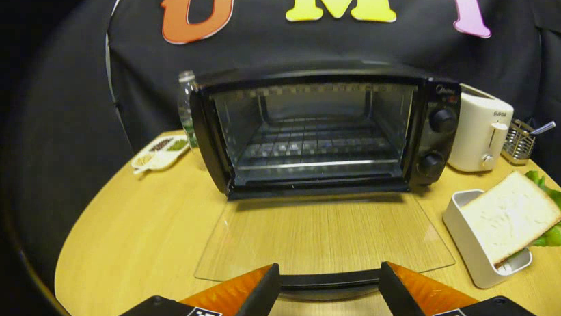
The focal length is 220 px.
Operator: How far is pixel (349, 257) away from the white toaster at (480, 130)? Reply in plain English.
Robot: Close to 0.290 metres.
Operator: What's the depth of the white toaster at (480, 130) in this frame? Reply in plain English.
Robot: Maybe 0.226 metres.
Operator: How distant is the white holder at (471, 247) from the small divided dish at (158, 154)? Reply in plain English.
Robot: About 0.588 metres, straight-line.
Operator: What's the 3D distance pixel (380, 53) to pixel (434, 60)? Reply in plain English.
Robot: Somewhere around 0.175 metres.
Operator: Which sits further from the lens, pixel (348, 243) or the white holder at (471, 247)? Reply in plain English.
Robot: Farther: pixel (348, 243)
